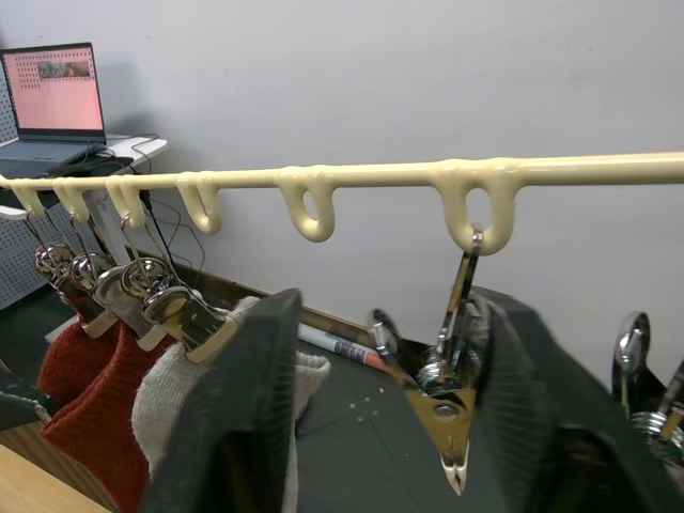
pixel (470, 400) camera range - 9 cm
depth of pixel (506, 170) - 8 cm
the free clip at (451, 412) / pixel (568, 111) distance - 70 cm
